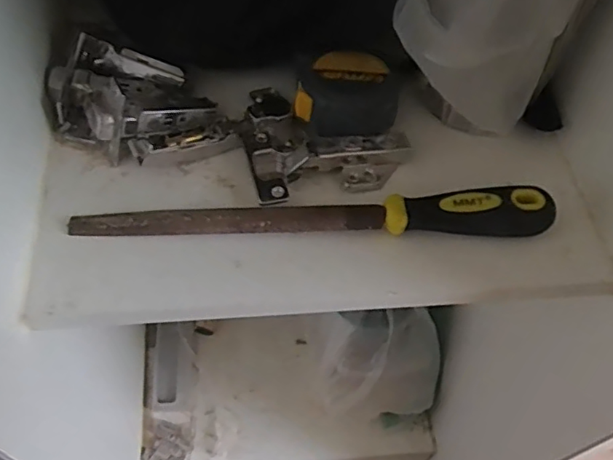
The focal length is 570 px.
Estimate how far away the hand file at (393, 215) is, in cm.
36.0
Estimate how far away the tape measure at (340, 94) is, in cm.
40.2
